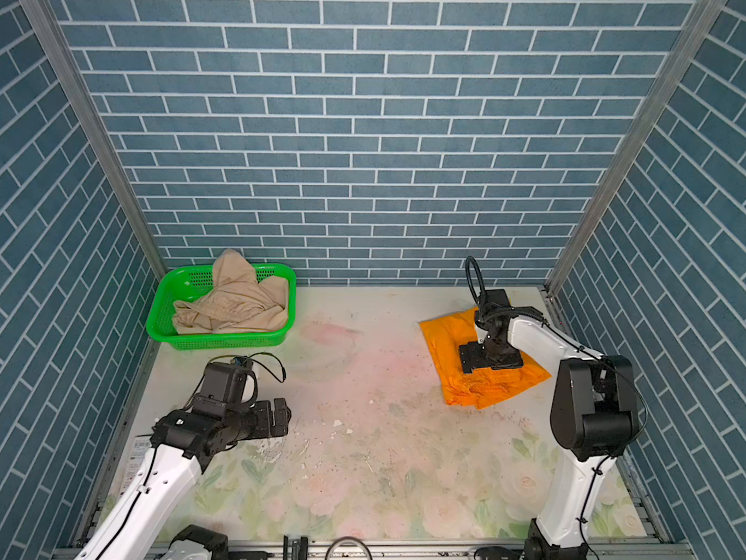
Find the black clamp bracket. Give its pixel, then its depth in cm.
(296, 549), 76.2 cm
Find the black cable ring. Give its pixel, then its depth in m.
(344, 539), 0.782 m
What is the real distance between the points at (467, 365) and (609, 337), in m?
0.396
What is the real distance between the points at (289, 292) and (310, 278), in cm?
17.3
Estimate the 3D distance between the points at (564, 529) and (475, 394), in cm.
38.0
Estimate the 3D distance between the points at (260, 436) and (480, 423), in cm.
53.7
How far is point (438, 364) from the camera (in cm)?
105.2
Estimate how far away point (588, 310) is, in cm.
111.8
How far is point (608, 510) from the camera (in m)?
0.828
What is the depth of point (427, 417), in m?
0.965
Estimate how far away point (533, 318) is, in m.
0.688
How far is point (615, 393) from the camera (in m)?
0.548
